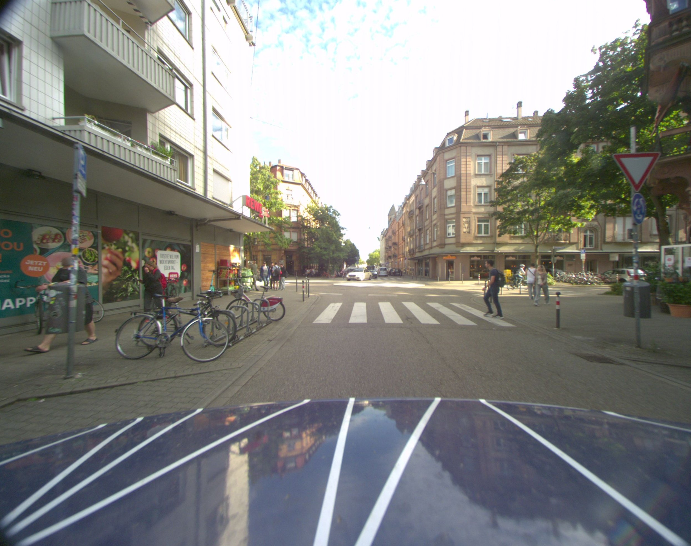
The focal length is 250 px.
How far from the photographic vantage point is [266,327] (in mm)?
7184

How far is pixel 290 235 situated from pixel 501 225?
97.3 feet

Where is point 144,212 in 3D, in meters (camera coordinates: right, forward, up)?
(-6.45, 8.39, 1.94)

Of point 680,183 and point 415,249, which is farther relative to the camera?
point 415,249

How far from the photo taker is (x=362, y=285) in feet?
64.6

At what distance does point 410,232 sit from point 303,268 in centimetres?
2259

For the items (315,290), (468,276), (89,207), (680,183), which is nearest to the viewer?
(89,207)

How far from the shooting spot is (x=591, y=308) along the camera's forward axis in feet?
28.3

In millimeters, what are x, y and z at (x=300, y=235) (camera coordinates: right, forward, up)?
(-7360, 42136, 6263)

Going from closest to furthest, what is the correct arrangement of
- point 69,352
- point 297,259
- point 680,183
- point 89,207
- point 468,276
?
1. point 69,352
2. point 89,207
3. point 680,183
4. point 468,276
5. point 297,259

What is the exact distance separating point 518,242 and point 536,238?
5.47 meters

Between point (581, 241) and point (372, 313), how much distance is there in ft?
103

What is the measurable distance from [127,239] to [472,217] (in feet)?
96.4

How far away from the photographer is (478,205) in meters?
27.9

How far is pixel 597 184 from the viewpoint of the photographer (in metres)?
12.3

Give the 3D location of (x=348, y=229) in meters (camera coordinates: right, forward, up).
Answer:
(0.61, 43.48, 7.48)

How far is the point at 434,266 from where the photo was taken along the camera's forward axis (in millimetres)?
33979

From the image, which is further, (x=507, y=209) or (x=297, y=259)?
(x=297, y=259)

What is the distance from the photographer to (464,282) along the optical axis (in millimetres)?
25084

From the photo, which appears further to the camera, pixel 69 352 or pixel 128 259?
pixel 128 259

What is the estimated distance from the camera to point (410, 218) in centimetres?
4896

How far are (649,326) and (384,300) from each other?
8.12 m

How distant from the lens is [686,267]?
797 cm
